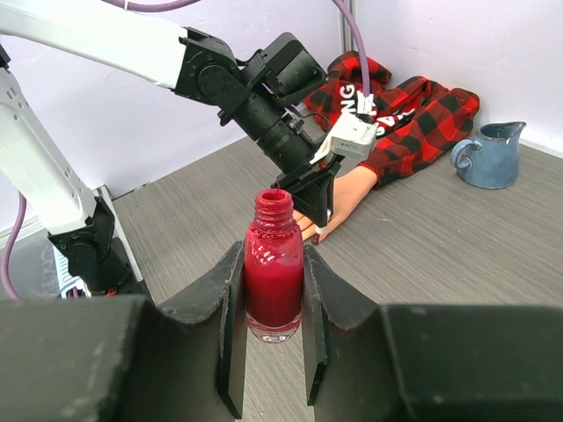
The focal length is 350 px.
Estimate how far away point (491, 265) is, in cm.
46.6
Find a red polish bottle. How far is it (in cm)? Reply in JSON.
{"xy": [274, 241], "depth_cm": 10.8}
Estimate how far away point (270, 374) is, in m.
0.412
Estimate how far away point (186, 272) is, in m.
0.555
